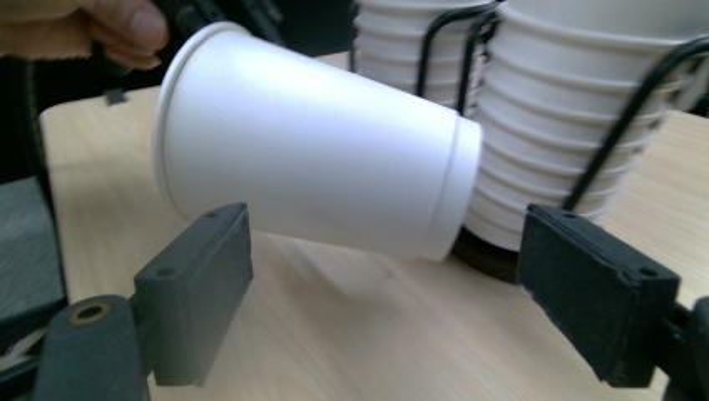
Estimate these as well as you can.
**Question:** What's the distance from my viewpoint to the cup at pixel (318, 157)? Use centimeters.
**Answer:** 13.2cm

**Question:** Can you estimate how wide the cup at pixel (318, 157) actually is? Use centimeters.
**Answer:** 7.2cm

